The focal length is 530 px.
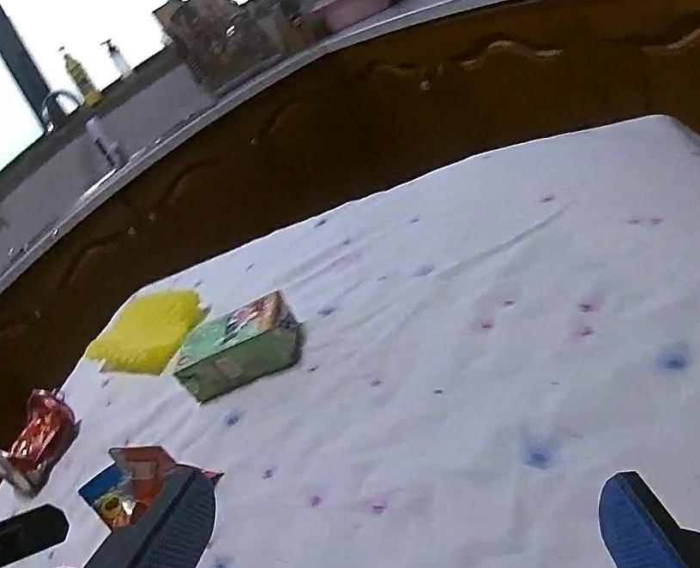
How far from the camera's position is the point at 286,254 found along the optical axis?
1.611 ft

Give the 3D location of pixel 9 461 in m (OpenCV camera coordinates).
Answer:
(-0.298, 0.143, 0.367)

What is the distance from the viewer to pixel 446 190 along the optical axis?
429 millimetres

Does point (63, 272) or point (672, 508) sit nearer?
point (672, 508)

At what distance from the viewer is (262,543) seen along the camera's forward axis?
22.4 cm

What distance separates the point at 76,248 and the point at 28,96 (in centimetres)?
88.1

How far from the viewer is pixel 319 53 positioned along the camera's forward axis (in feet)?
4.600

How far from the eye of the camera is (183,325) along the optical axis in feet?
1.516

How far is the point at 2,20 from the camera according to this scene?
1.513 meters

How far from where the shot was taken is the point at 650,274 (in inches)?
9.24

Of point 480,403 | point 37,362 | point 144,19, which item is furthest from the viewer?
point 144,19

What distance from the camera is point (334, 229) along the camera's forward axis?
481 mm

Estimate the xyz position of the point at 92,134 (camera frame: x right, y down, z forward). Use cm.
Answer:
(-84.5, -49.8, 153.5)

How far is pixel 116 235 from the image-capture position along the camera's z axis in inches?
50.85

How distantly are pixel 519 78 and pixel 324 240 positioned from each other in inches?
25.36

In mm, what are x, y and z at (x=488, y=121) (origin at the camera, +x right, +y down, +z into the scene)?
(284, -347, 1050)

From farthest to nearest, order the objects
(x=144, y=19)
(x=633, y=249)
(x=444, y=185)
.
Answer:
(x=144, y=19), (x=444, y=185), (x=633, y=249)

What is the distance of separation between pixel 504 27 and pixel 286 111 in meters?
0.728

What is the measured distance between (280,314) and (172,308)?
6.73 inches

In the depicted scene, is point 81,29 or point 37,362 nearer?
point 37,362

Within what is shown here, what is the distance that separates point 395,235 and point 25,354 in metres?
1.246

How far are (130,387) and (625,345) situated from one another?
396mm

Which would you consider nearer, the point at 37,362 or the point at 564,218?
the point at 564,218
